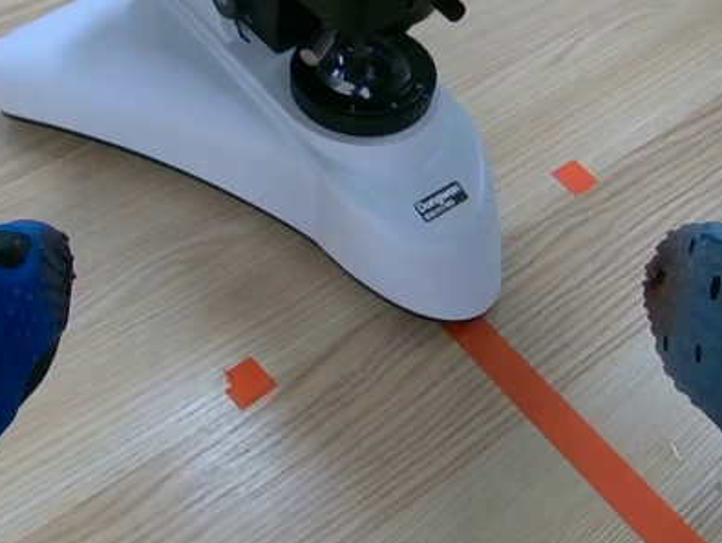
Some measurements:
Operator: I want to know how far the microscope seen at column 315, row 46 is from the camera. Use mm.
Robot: 296 millimeters
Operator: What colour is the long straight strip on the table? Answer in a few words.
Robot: Orange-red.
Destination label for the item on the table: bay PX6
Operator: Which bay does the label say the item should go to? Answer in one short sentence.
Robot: The item should go to bay PX6.
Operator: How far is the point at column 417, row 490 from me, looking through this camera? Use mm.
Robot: 302 millimeters
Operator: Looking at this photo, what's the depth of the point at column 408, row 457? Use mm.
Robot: 309 millimeters
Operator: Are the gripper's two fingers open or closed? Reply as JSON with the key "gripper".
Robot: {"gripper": "open"}
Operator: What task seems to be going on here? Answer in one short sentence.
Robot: The gripper seems to be handling or positioning a microscope on a marked table.
